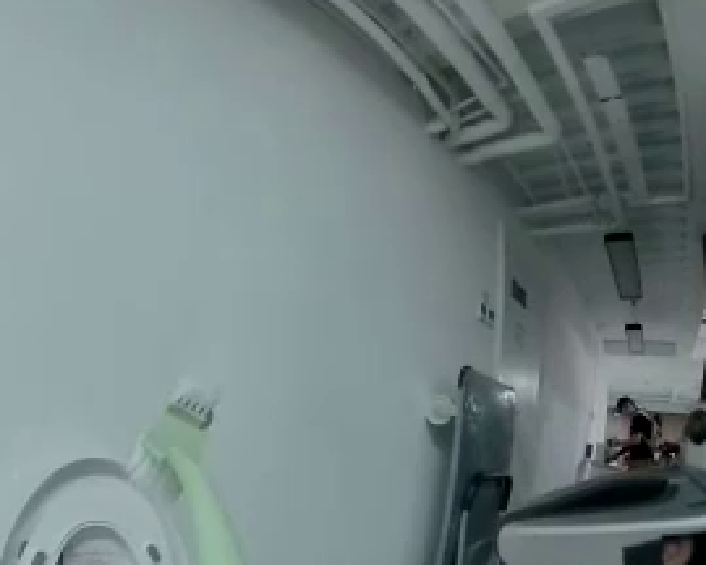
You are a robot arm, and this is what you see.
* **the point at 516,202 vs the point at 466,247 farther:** the point at 516,202
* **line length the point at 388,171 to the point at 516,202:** 154 cm
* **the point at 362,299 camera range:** 141 cm
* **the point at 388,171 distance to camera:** 169 cm
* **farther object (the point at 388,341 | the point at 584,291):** the point at 584,291
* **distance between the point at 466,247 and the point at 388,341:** 90 cm
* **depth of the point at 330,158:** 143 cm
